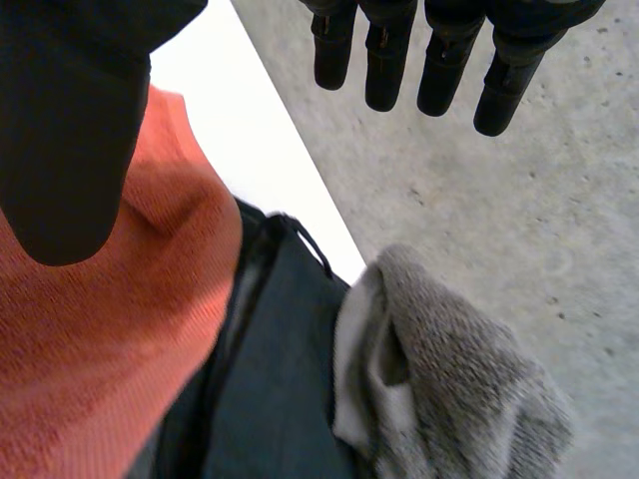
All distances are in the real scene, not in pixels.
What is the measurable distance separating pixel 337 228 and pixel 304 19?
0.288 meters

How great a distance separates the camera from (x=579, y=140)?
0.463 meters

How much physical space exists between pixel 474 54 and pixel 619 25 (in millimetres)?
147

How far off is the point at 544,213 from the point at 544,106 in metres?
0.130

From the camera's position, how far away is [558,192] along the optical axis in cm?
48.3

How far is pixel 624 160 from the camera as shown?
45.3 cm

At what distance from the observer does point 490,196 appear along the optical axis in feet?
1.669

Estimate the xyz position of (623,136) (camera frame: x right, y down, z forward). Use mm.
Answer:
(354, -115, 448)

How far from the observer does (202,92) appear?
0.432m

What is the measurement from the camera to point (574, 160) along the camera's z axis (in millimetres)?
469

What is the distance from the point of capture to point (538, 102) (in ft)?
1.531

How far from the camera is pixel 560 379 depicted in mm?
537

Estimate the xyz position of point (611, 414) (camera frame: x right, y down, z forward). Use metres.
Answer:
(0.400, 0.242, 0.527)

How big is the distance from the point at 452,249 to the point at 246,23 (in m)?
0.430
